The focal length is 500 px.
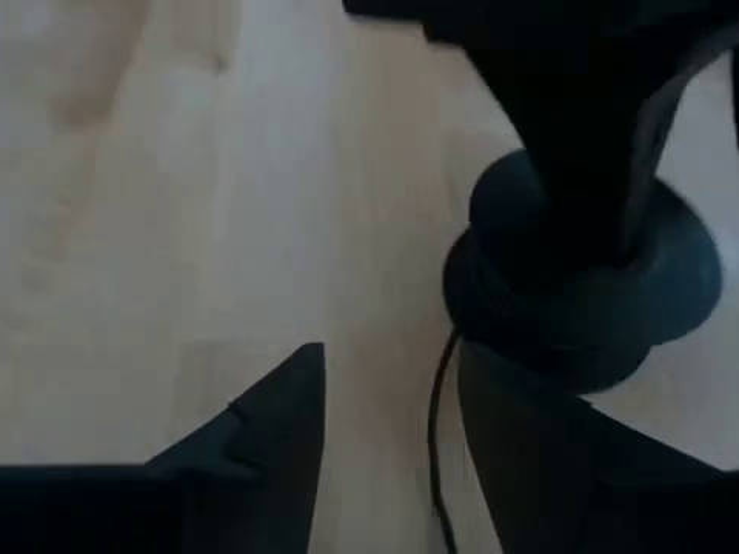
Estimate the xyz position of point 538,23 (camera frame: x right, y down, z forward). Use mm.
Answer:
(23, -34, 68)

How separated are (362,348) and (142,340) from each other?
0.066 m

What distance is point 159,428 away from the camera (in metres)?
0.133

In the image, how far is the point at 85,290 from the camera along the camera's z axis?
15.4 centimetres

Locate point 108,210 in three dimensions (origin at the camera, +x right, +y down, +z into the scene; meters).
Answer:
(-0.093, -0.024, 0.172)

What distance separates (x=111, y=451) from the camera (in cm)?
12.8

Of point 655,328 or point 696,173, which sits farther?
point 696,173

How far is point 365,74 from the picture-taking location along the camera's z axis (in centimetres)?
23.0

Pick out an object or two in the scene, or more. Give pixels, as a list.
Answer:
- thin cord (433, 417)

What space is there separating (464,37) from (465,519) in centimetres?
11.2

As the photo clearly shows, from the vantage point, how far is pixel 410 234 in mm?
179

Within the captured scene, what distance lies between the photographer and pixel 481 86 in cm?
23.2

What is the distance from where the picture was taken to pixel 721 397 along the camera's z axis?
0.155 metres

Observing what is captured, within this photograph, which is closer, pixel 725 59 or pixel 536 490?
pixel 536 490

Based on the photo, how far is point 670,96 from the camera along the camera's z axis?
0.291 feet

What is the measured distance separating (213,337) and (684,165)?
20.2 cm

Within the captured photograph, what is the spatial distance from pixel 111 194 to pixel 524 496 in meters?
0.167

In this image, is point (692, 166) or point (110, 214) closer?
point (110, 214)
